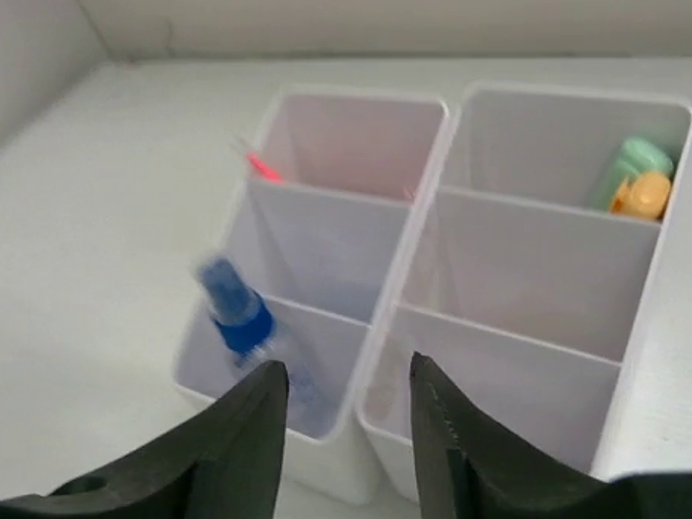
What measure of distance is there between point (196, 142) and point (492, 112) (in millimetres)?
365

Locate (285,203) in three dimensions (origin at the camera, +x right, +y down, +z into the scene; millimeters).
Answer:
(-29, -27, 297)

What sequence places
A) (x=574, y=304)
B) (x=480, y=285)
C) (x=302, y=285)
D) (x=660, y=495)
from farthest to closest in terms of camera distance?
(x=302, y=285) → (x=480, y=285) → (x=574, y=304) → (x=660, y=495)

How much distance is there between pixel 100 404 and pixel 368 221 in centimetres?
21.9

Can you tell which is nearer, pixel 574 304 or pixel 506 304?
pixel 574 304

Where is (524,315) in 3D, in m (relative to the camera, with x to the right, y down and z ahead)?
(0.085, 0.027, 0.281)

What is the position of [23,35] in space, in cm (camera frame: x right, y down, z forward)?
(-36.7, -25.5, 70.4)

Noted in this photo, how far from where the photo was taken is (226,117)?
0.589 m

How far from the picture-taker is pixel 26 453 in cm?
36.1

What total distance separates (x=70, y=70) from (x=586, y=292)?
719 millimetres

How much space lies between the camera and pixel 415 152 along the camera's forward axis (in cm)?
29.1

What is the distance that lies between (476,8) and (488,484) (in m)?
0.549

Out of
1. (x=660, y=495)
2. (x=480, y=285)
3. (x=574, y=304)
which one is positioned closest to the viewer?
(x=660, y=495)

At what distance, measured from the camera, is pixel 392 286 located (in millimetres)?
248

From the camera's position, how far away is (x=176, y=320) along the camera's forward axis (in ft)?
1.340

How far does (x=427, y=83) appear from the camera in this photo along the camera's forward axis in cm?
54.1

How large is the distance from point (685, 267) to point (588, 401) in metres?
0.157

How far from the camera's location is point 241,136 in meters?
0.557

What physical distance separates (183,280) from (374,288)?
0.182 m

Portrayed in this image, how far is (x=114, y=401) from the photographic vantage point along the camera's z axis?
371 millimetres

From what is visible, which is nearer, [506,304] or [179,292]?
[506,304]

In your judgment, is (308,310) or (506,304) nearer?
(308,310)

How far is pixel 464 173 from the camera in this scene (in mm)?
281
